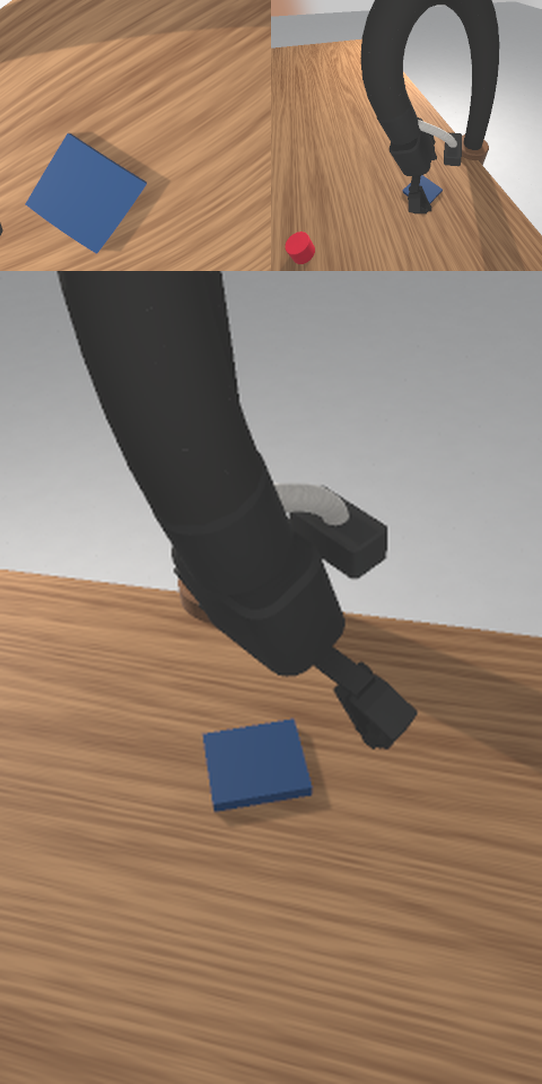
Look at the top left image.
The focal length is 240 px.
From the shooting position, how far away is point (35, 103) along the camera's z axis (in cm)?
18.0

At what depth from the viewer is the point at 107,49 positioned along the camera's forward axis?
179mm

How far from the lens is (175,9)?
0.584 feet

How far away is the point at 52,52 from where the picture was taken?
0.591 feet

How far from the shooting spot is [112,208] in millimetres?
170

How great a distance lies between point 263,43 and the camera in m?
0.176

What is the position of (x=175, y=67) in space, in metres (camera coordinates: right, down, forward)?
(0.030, -0.051, 0.178)

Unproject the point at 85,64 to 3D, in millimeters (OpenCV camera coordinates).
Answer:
(-38, -54, 179)

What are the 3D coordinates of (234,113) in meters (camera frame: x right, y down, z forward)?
(0.076, -0.015, 0.176)

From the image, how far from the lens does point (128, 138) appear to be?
0.178m

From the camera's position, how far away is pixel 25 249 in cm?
18.0

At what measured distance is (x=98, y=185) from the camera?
0.171m
